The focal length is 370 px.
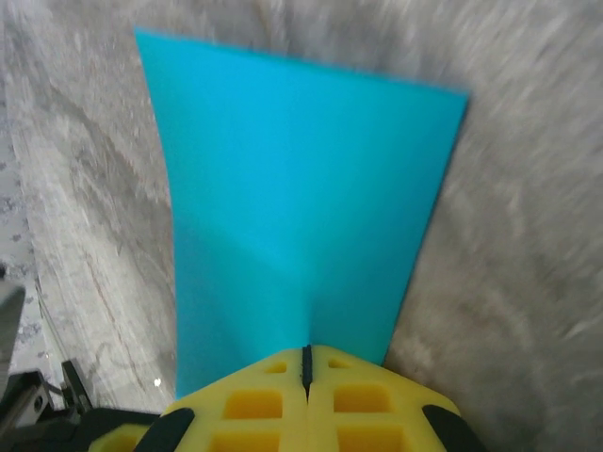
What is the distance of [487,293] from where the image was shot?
0.060 m

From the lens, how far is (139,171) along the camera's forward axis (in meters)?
0.163

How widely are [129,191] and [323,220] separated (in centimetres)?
13.4

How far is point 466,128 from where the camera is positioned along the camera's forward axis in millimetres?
58

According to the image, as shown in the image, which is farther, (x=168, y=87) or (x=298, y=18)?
(x=168, y=87)

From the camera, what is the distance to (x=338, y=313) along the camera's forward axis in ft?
0.272

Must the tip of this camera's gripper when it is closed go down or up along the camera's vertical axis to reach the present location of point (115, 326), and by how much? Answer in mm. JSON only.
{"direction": "down", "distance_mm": 34}

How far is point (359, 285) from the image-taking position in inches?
3.04

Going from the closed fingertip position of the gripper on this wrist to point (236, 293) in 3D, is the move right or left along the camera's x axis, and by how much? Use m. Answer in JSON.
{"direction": "left", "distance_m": 0.021}

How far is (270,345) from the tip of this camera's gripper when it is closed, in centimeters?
1.5

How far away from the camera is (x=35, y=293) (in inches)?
24.53

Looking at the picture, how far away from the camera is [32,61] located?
11.40 inches

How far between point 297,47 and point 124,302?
0.651 ft

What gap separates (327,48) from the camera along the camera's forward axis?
75 millimetres

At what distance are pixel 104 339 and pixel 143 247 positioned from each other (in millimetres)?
160

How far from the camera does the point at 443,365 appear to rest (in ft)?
0.227

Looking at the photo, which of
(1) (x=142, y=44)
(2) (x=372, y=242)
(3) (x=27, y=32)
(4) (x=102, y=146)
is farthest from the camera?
(3) (x=27, y=32)

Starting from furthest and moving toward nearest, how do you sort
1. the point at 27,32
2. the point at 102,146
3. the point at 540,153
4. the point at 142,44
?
the point at 27,32, the point at 102,146, the point at 142,44, the point at 540,153

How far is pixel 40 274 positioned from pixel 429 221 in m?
0.628

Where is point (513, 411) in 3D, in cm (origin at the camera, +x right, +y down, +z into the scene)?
(3.5, 3.1, 6.1)

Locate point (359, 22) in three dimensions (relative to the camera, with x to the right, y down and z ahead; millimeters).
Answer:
(11, -38, 68)

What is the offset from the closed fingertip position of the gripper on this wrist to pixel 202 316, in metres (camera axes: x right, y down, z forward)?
(-0.038, -0.003, 0.040)

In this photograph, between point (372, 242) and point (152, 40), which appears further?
point (152, 40)

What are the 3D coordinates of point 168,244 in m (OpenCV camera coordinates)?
(-0.057, 0.008, 0.156)

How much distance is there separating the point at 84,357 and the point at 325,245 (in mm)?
410

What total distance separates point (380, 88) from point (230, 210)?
5.7cm

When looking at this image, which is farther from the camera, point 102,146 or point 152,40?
point 102,146
